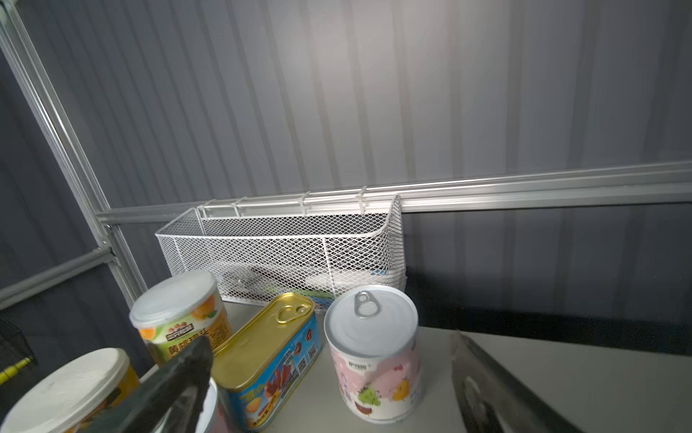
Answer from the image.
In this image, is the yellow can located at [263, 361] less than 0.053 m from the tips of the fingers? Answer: no
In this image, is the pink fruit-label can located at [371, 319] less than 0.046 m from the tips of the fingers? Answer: no
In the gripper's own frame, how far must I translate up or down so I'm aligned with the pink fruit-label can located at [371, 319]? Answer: down: 0.075 m
